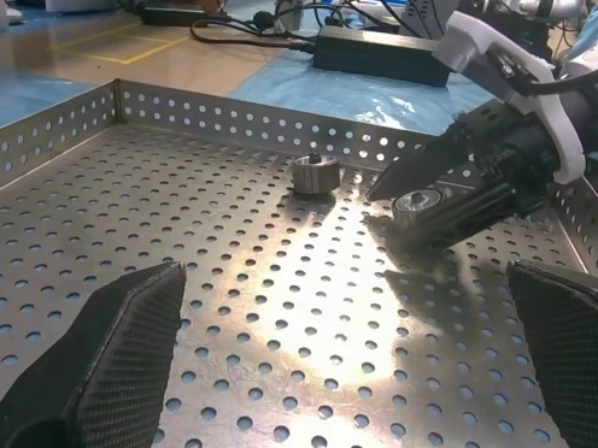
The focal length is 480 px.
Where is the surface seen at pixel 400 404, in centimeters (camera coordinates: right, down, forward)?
(4.2, 7.5, 19.6)

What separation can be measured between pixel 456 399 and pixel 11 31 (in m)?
0.774

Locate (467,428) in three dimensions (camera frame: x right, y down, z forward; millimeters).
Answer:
(67, 82, 187)

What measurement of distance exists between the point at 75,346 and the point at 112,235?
0.753ft

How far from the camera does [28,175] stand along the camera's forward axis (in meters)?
0.333

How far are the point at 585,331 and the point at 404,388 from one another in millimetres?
137

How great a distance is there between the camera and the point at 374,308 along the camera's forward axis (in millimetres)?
251

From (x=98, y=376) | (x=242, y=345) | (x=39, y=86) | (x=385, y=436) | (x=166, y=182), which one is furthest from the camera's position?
(x=39, y=86)

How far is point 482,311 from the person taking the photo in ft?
0.836

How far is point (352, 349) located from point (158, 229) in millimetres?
145

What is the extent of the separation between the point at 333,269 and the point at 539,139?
0.132m

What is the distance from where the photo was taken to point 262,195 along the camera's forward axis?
0.350m

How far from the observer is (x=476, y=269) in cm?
29.2

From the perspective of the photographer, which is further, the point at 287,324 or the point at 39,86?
the point at 39,86

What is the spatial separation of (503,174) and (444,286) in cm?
7.0

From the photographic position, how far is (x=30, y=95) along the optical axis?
47.1 cm

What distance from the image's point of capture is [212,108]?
42.2cm

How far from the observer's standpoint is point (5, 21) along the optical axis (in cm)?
67.9

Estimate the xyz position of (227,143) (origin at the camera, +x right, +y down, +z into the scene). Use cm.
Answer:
(-6.5, -7.2, 42.6)

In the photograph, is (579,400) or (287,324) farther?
(287,324)

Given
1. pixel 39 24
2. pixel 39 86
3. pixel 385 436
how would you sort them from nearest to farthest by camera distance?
pixel 385 436
pixel 39 86
pixel 39 24

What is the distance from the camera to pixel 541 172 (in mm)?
256
